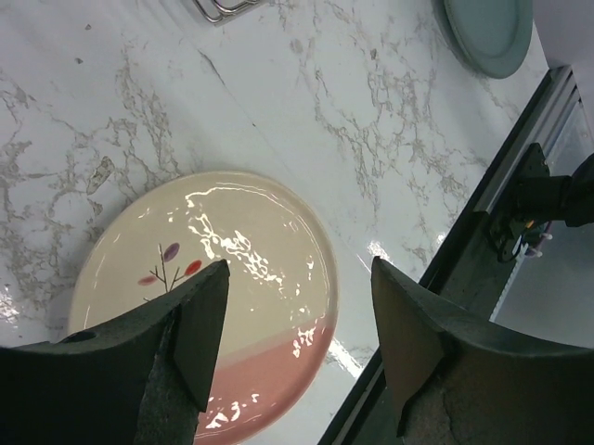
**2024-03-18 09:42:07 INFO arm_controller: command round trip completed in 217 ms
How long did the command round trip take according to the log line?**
217 ms

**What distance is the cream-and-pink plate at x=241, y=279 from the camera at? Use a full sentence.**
The depth of the cream-and-pink plate at x=241, y=279 is 291mm.

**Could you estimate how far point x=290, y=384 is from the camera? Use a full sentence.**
Seen from the camera, point x=290, y=384 lies at a depth of 312mm.

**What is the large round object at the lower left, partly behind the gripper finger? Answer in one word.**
Plate

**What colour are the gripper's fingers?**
The gripper's fingers are black.

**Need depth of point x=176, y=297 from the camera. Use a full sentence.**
Point x=176, y=297 is at a depth of 101mm.

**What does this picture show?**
A dark two-fingered gripper is held above a pale marbled surface with a cream and pink plate on it, a metal wire object at the top and part of a grey-green item in the upper right.

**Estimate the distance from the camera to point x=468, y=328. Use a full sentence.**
From the look of it, point x=468, y=328 is 78mm from the camera.

